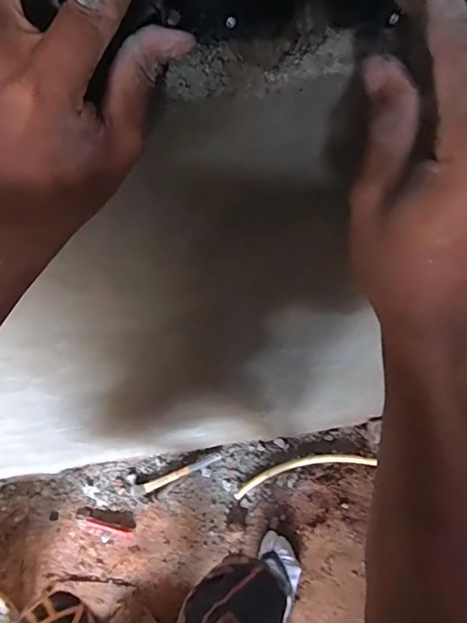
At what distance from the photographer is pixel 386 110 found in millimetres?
223

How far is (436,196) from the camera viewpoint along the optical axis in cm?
19.7

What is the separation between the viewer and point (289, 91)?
26.6 centimetres

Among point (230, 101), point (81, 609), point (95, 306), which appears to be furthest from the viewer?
point (81, 609)

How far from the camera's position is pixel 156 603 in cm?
119.7

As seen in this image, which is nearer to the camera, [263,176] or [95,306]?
[263,176]

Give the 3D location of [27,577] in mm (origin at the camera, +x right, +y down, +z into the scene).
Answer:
(-537, 694, 1224)

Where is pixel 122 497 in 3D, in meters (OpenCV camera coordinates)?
(-0.304, 0.512, 1.292)

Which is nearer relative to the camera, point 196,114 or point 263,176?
point 196,114

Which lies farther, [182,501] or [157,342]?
[182,501]

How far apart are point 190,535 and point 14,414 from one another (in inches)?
27.36

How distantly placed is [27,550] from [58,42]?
1.376 metres

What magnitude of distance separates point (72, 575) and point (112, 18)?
4.513 feet

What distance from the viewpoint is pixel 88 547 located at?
126.1 cm

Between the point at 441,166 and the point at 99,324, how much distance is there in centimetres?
38.6

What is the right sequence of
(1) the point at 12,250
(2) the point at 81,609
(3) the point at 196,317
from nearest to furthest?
(1) the point at 12,250, (3) the point at 196,317, (2) the point at 81,609

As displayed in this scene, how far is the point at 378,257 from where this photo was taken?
0.727ft

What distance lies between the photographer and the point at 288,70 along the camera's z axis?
0.260m

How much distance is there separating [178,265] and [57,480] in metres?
1.112

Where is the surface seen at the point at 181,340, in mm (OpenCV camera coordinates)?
(-64, 37, 584)

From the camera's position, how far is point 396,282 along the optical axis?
0.724 ft

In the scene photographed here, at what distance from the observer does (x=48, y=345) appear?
53.0 centimetres

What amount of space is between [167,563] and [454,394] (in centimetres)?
121.0
